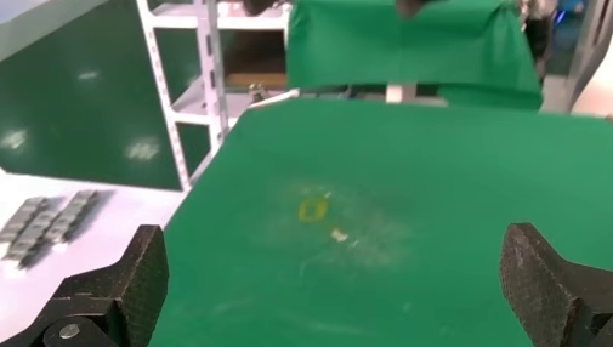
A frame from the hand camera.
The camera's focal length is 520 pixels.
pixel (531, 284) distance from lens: 136 mm
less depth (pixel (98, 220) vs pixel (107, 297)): pixel (107, 297)
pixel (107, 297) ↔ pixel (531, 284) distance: 105 mm
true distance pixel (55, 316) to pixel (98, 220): 652 mm
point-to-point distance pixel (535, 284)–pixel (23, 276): 629 mm
